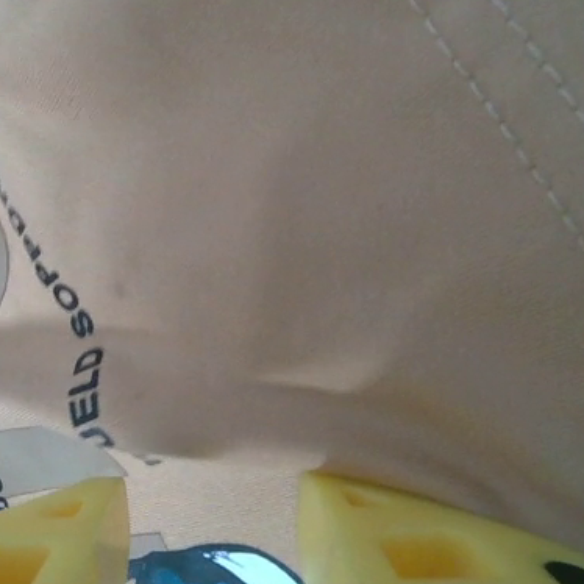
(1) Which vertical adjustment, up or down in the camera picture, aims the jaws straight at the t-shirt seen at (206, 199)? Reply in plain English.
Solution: The gripper should go up.
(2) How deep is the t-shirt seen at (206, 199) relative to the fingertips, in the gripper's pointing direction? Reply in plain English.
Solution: Around 0.9 in forward.
